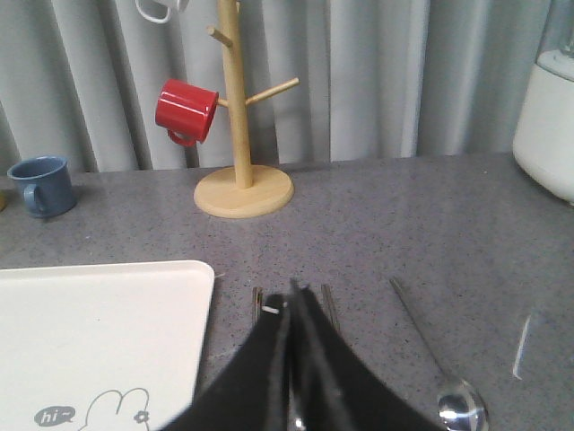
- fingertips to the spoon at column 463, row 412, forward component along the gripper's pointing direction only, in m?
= 0.170
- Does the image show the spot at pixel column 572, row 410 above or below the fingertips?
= below
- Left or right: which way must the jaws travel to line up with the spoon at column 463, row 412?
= right
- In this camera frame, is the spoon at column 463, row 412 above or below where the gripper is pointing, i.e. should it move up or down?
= down
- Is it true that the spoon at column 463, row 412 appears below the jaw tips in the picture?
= yes
